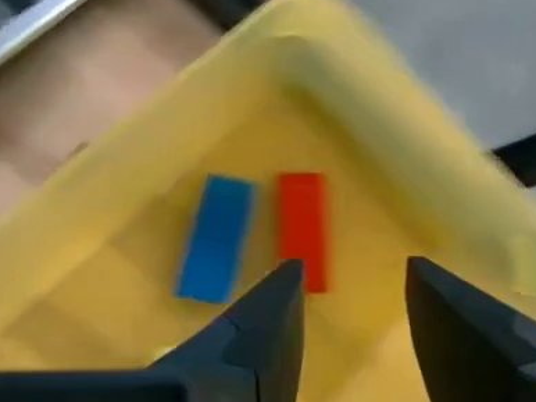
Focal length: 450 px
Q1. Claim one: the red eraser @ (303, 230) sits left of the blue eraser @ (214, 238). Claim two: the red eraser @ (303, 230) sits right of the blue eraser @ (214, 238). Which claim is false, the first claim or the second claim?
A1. The first claim.

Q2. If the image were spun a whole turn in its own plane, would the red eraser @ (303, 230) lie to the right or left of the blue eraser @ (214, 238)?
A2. Right.

